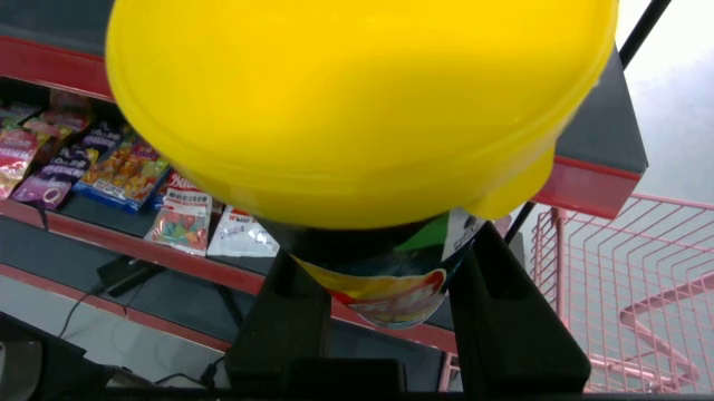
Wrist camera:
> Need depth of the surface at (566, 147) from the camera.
27.4 centimeters
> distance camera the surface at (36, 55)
35.5 centimeters
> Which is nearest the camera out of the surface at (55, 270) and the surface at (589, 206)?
the surface at (589, 206)
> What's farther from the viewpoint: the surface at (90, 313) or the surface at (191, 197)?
the surface at (90, 313)
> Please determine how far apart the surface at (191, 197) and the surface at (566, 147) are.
64.2 centimeters
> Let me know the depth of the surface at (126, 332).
104.2 centimeters
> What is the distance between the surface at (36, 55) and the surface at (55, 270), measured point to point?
96.2 centimeters
